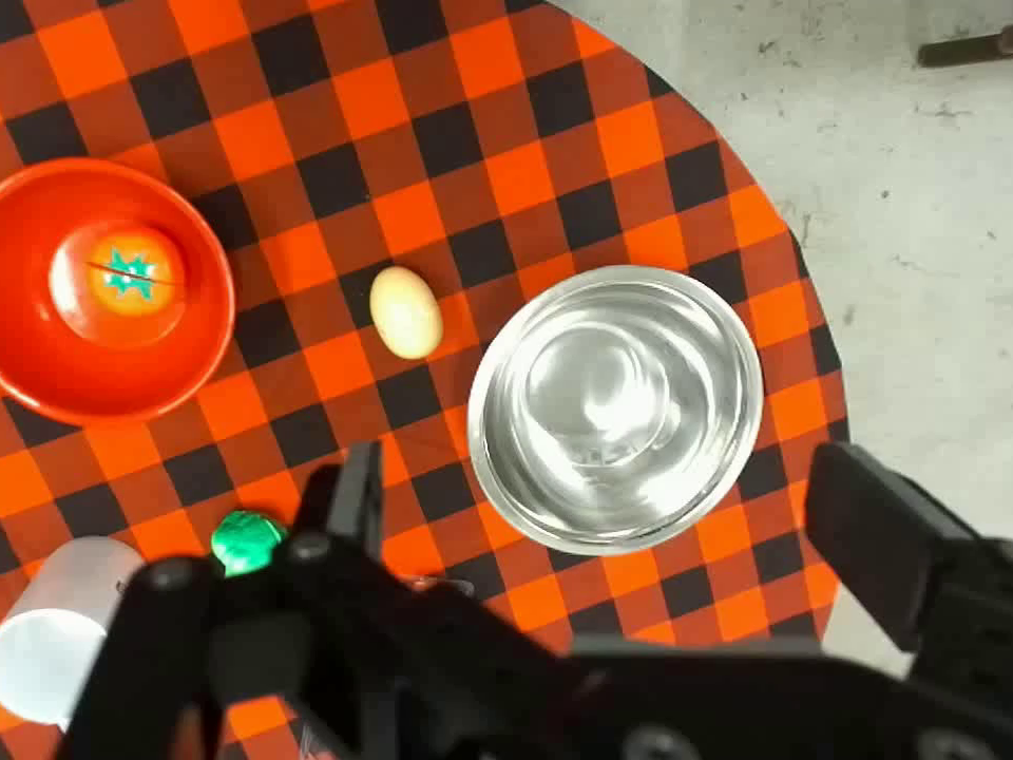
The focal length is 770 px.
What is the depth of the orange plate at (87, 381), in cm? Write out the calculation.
True span ≈ 16.0 cm
Edges: (80, 159), (105, 421)
Span in pixels = √((105 − 80)² + (421 − 159)²) = 263 px
Depth = focal length × true span / span in pixels = 770 × 16.0 / 263 = 46.8 cm
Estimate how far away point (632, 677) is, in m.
0.091
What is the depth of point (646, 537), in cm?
53.8
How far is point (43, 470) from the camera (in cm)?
54.1
